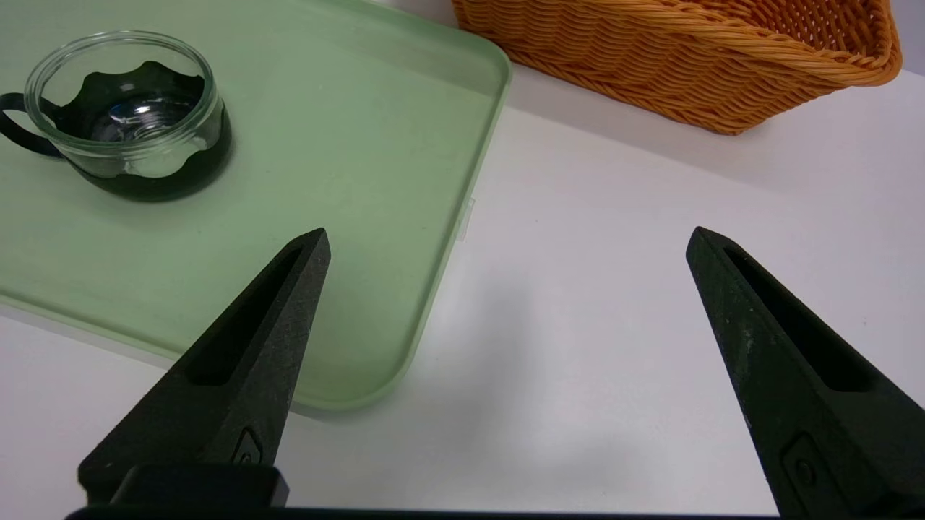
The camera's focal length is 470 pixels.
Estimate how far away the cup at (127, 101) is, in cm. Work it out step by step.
Actual size ≈ 8.0 cm
Edge pixels: (86, 179), (162, 35)
Size in pixels = sqrt((162 - 86)^2 + (179 - 35)^2) = 163 px
Distance = focal length * actual size / size in pixels = 470 * 8.0 / 163 = 23.1 cm
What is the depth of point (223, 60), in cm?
29.9
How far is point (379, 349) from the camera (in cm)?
22.5
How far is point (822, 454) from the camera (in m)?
0.067
